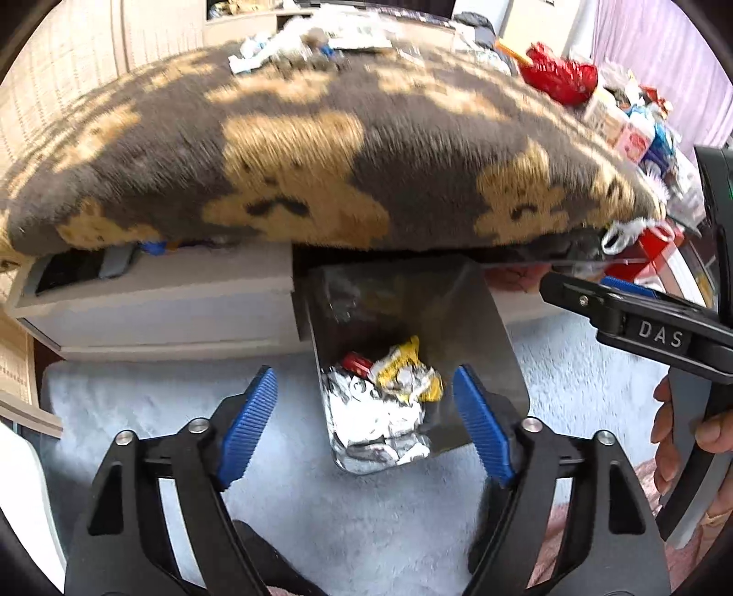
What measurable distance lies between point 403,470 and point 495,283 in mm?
361

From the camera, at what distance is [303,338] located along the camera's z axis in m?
0.429

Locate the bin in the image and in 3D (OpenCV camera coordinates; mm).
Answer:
(486, 330), at (130, 39, 288)

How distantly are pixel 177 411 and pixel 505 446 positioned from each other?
0.509 meters

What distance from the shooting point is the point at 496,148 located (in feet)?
0.525

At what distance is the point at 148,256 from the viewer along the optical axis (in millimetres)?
259

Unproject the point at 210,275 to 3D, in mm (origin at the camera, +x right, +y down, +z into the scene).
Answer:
(-165, -21, 265)

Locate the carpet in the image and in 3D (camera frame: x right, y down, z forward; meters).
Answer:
(138, 403), at (-0.423, 0.201, 0.363)

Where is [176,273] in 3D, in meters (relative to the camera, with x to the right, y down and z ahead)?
(-0.210, -0.023, 0.259)

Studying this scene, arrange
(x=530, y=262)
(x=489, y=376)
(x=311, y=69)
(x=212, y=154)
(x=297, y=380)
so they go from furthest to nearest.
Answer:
(x=297, y=380)
(x=530, y=262)
(x=489, y=376)
(x=311, y=69)
(x=212, y=154)

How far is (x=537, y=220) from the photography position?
0.740 feet

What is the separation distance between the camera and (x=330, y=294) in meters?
0.283

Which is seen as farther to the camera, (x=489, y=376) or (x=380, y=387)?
(x=380, y=387)

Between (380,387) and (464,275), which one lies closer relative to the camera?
(464,275)

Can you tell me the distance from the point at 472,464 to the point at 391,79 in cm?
55.0

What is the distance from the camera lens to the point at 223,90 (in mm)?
159

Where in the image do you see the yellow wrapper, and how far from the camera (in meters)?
(406, 373), 0.400 meters

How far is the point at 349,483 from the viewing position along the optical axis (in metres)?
0.368

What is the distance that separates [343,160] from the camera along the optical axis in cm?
14.8

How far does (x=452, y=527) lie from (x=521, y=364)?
351 millimetres
